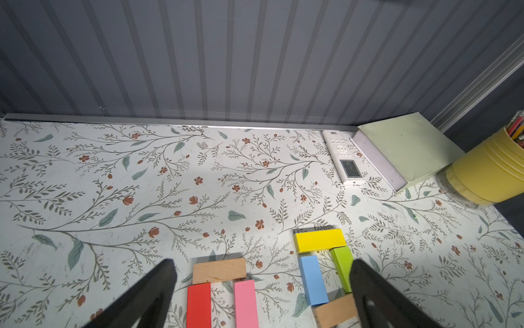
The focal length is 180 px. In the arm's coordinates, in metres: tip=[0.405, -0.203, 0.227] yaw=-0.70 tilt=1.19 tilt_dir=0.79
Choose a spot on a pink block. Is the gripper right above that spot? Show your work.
Pink block: at (246, 315)
Going straight down, the gripper lands at: (231, 308)
Gap right in the image ≈ 0.019 m
Gap up in the image ≈ -0.007 m
Image right, in the arm's axes = (cos(yaw), sin(yaw)) = (cos(-0.70), sin(-0.70)) = (0.765, -0.644)
Image up, in the arm's axes = (-sin(yaw), cos(yaw)) = (0.644, 0.765)
Move = gap right × image right + gap up × image up = 0.019 × (0.765, -0.644) + (-0.007) × (0.644, 0.765) = (0.010, -0.018) m
Target = tip + move = (0.405, -0.203) + (0.010, -0.018) = (0.415, -0.221) m
Distance to move = √(0.010² + (-0.018)²) = 0.021 m
Lined up (within 0.02 m)? 0.021 ≥ 0.02, so no
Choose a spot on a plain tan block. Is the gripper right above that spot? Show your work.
Plain tan block: at (217, 271)
Going straight down, the gripper lands at: (231, 308)
Gap right in the image ≈ -0.024 m
Gap up in the image ≈ 0.038 m
Image right, in the arm's axes = (cos(yaw), sin(yaw)) = (cos(-0.70), sin(-0.70)) = (0.765, -0.644)
Image up, in the arm's axes = (-sin(yaw), cos(yaw)) = (0.644, 0.765)
Move = gap right × image right + gap up × image up = -0.024 × (0.765, -0.644) + 0.038 × (0.644, 0.765) = (0.006, 0.045) m
Target = tip + move = (0.405, -0.203) + (0.006, 0.045) = (0.411, -0.158) m
Distance to move = √(0.006² + 0.045²) = 0.045 m
Lined up (within 0.02 m)? 0.045 ≥ 0.02, so no
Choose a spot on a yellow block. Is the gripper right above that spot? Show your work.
Yellow block: at (324, 239)
Going straight down, the gripper lands at: (231, 308)
Gap right in the image ≈ 0.152 m
Gap up in the image ≈ 0.090 m
Image right, in the arm's axes = (cos(yaw), sin(yaw)) = (cos(-0.70), sin(-0.70)) = (0.765, -0.644)
Image up, in the arm's axes = (-sin(yaw), cos(yaw)) = (0.644, 0.765)
Move = gap right × image right + gap up × image up = 0.152 × (0.765, -0.644) + 0.090 × (0.644, 0.765) = (0.174, -0.029) m
Target = tip + move = (0.405, -0.203) + (0.174, -0.029) = (0.579, -0.232) m
Distance to move = √(0.174² + (-0.029)²) = 0.176 m
Lined up (within 0.02 m)? 0.176 ≥ 0.02, so no
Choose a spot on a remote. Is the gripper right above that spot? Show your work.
Remote: at (337, 139)
Going straight down, the gripper lands at: (231, 308)
Gap right in the image ≈ 0.239 m
Gap up in the image ≈ 0.333 m
Image right, in the arm's axes = (cos(yaw), sin(yaw)) = (cos(-0.70), sin(-0.70)) = (0.765, -0.644)
Image up, in the arm's axes = (-sin(yaw), cos(yaw)) = (0.644, 0.765)
Move = gap right × image right + gap up × image up = 0.239 × (0.765, -0.644) + 0.333 × (0.644, 0.765) = (0.397, 0.101) m
Target = tip + move = (0.405, -0.203) + (0.397, 0.101) = (0.802, -0.102) m
Distance to move = √(0.397² + 0.101²) = 0.410 m
Lined up (within 0.02 m)? 0.410 ≥ 0.02, so no
